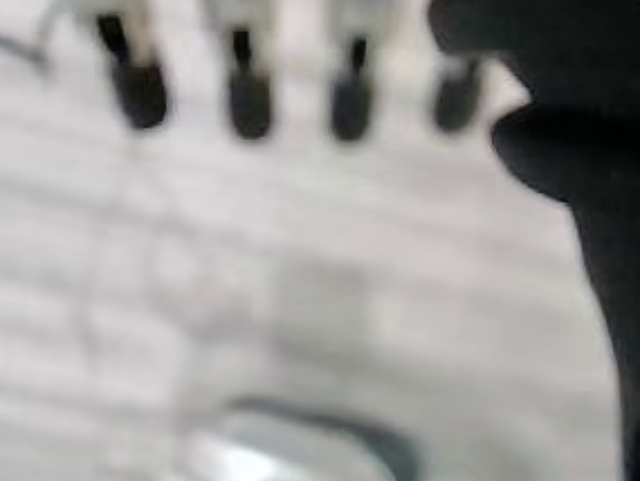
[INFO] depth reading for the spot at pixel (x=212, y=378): 23 inches
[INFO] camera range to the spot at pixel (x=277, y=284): 24 inches
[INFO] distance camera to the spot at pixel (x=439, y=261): 25 inches
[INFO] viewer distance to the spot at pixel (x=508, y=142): 3 inches
